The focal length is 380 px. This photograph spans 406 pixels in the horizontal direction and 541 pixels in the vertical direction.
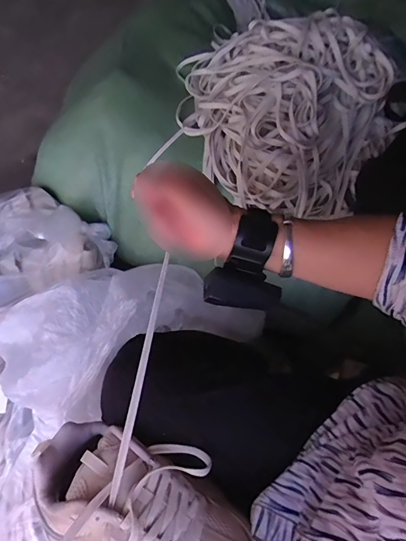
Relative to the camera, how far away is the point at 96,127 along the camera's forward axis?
27.34 inches

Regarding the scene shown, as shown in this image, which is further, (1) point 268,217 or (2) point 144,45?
(2) point 144,45

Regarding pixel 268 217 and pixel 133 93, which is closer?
pixel 268 217

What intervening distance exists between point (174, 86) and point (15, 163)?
1.988ft

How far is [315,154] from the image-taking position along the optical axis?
0.58 metres

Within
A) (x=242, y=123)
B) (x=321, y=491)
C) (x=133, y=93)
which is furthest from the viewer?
(x=133, y=93)

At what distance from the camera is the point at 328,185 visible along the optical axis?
586 millimetres

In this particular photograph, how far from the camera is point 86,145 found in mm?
710

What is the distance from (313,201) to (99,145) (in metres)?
0.39

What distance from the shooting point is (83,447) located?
39.6cm

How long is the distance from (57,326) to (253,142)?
1.206 feet

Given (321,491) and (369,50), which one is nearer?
(321,491)

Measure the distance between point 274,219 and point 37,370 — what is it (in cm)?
33.1

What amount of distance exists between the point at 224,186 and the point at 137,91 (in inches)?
9.82

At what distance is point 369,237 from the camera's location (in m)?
0.35

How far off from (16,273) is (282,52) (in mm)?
566

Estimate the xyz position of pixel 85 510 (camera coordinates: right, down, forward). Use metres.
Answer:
(-0.099, 0.202, 0.318)

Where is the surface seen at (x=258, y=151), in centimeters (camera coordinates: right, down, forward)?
(7.9, -17.2, 55.9)

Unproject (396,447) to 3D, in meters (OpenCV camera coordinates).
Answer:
(0.134, 0.122, 0.273)

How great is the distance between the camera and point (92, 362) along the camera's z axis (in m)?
0.43

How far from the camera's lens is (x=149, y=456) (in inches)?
14.30

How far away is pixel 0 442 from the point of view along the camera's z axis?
0.63 meters

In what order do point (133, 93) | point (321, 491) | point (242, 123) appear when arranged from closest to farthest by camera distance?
point (321, 491) < point (242, 123) < point (133, 93)
